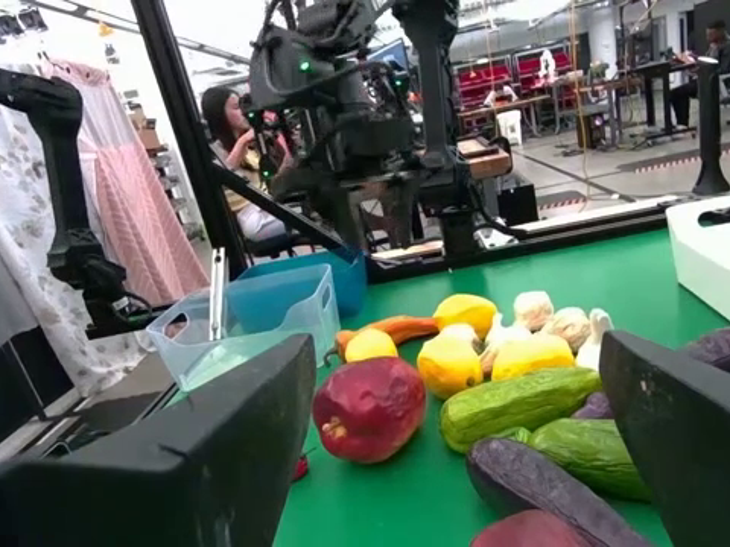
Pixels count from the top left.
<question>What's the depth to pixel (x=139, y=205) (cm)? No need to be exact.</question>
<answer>385 centimeters.</answer>
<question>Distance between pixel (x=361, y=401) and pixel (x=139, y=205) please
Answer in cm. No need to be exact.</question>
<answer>389 centimeters.</answer>
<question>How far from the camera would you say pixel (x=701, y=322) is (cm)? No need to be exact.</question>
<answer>45 centimeters.</answer>
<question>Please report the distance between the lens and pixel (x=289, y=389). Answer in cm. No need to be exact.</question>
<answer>9 centimeters.</answer>
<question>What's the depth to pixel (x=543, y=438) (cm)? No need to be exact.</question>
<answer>31 centimeters.</answer>
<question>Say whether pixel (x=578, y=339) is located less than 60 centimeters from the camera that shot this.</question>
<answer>Yep.</answer>
